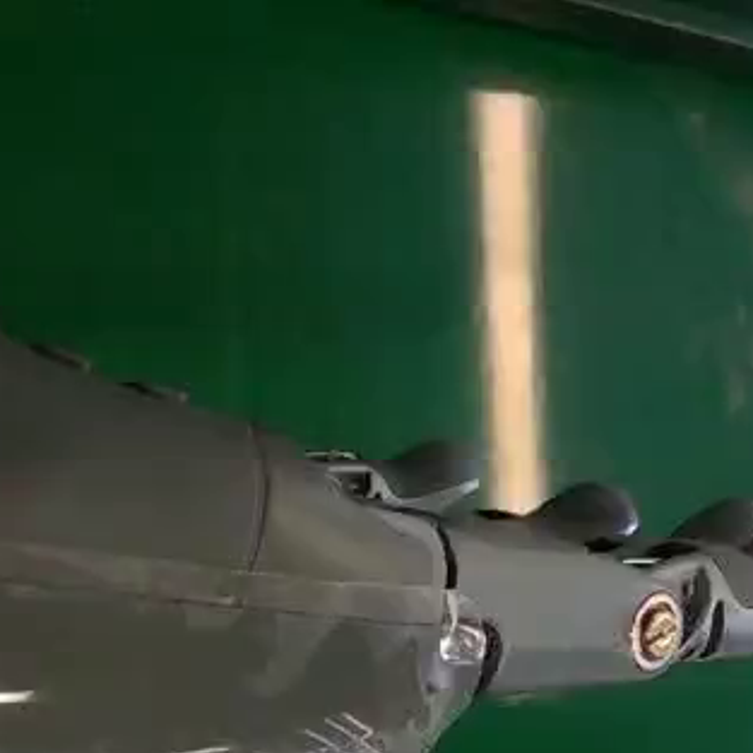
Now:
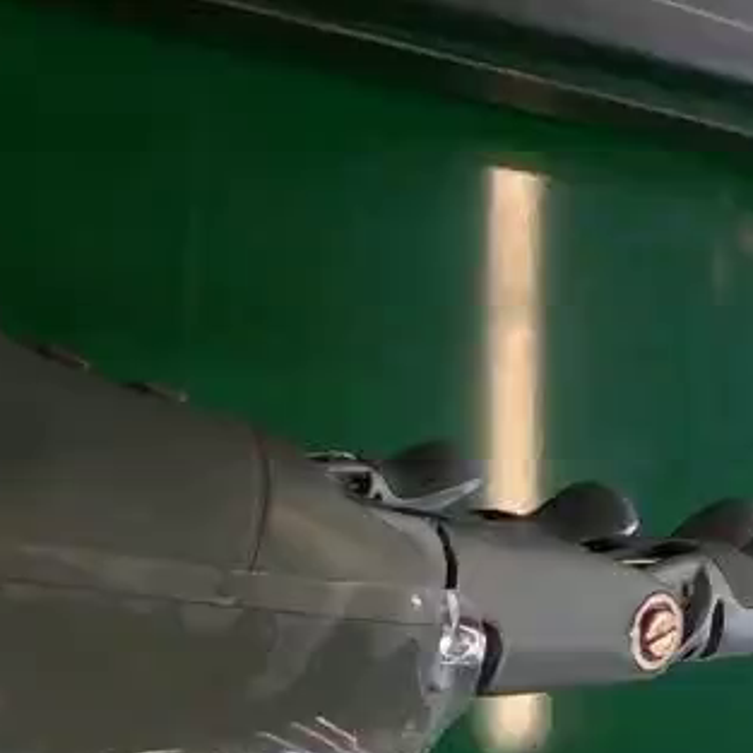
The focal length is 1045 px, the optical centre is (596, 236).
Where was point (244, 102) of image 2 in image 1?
[272, 20]
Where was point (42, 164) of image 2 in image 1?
[90, 79]
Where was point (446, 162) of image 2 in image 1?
[463, 78]
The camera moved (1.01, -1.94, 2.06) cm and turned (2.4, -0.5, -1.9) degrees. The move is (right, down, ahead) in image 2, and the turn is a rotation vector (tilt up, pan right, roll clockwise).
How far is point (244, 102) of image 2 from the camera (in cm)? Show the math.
Same point in image 1: (272, 20)
Lens distortion: small
With the camera's turn undone = (272, 20) rotated by (-2.4, 0.5, 1.9) degrees = (291, 55)
Disparity in x = 291 - 244 = 47 px
Pixels from centre = 291 - 596 = -305 px
Depth = (focal length * move right - pixels from centre * move ahead) / disparity = (1045 * 1.01 - (-305) * 2.06) / 47 = (1055.45 - (-628.3)) / 47 = 1683.75 / 47 = 35.8 cm
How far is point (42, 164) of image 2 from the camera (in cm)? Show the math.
Same point in image 1: (90, 79)
Lens distortion: small
With the camera's turn undone = (90, 79) rotated by (-2.4, 0.5, 1.9) degrees = (109, 108)
Disparity in x = 109 - 42 = 67 px
Pixels from centre = 109 - 596 = -487 px
Depth = (focal length * move right - pixels from centre * move ahead) / disparity = (1045 * 1.01 - (-487) * 2.06) / 67 = (1055.45 - (-1003.22)) / 67 = 2058.67 / 67 = 30.7 cm
